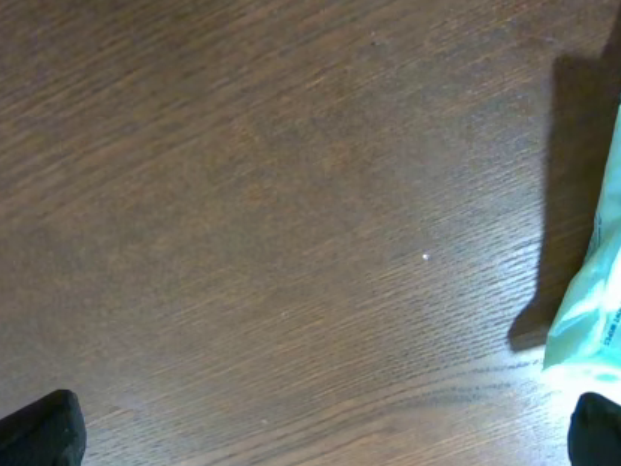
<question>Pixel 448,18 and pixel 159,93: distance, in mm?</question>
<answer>117 mm</answer>
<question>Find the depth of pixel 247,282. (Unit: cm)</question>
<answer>22.0 cm</answer>
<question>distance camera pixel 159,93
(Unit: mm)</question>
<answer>196 mm</answer>
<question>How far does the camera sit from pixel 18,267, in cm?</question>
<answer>22.0 cm</answer>
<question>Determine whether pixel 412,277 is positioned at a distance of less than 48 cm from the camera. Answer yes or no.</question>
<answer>yes</answer>
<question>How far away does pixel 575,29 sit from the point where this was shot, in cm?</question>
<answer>18.6 cm</answer>
